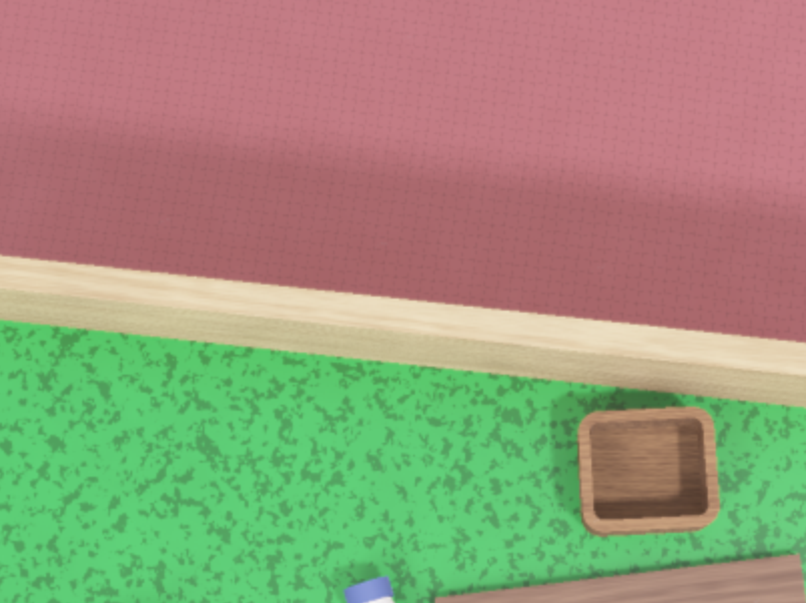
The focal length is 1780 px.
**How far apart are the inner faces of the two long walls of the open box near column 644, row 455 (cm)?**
Approx. 6 cm.

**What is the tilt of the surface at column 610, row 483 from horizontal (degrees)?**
Approx. 0°.

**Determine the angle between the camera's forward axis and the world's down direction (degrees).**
Approx. 12°.

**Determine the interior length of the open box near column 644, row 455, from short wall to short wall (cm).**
Approx. 7 cm.

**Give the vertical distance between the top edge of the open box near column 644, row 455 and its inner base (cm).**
Approx. 4 cm.

